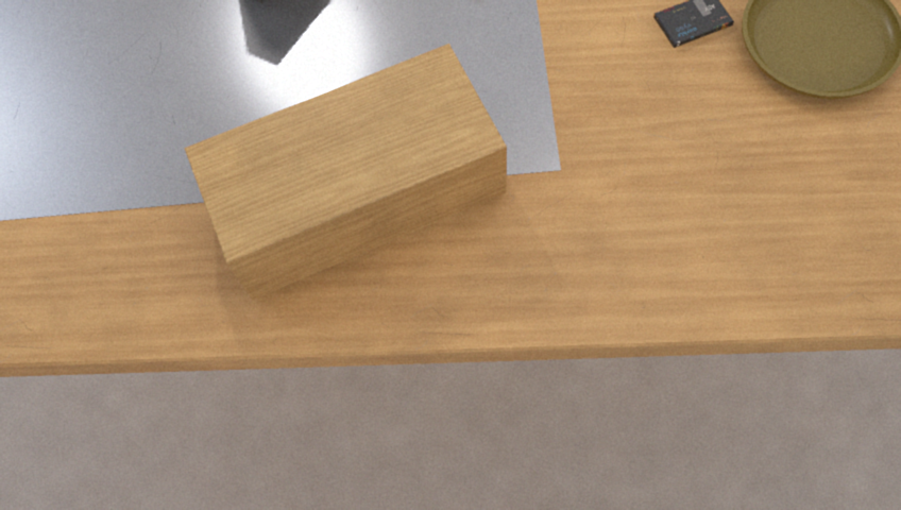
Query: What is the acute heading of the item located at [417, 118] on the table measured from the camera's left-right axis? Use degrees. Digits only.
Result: 24
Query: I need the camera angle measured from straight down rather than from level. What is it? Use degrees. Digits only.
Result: 25
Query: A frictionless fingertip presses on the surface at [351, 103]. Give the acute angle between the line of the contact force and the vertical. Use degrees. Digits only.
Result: 0
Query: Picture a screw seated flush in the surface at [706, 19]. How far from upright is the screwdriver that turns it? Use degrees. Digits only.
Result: 0
